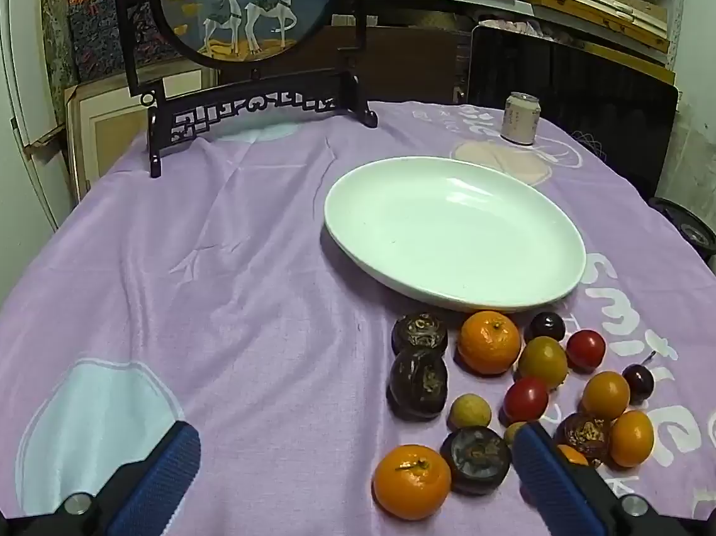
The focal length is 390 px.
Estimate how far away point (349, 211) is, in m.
0.37
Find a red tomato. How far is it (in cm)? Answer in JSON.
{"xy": [587, 349], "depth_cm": 24.9}
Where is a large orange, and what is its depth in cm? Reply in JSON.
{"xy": [412, 480], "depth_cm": 17.4}
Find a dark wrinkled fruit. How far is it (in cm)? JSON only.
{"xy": [419, 381], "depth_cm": 22.5}
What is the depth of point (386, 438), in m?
0.22
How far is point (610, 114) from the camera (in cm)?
112.0
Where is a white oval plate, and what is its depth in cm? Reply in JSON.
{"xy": [450, 233], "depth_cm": 37.1}
